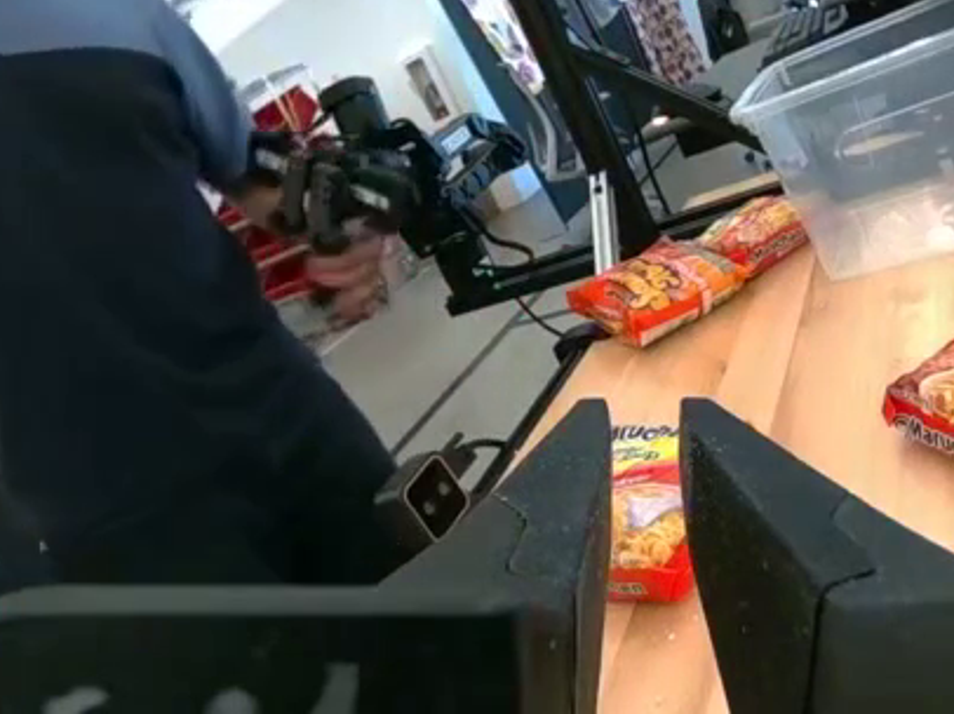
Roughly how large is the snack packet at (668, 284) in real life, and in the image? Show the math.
True size ≈ 11.6 cm
Edges: (600, 322), (721, 256)
Size in the image = sqrt((721 - 600)^2 + (322 - 256)^2) = 138 px
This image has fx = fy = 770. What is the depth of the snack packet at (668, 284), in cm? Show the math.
Depth = focal length * true size / size in the image = 770 * 11.6 / 138 = 64.7 cm
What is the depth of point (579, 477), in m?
0.08
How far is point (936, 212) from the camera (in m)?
0.52
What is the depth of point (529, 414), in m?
0.61
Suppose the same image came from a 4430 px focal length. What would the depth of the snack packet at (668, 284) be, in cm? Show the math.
Depth = focal length * true size / size in the image = 4430 * 11.6 / 138 = 372.4 cm
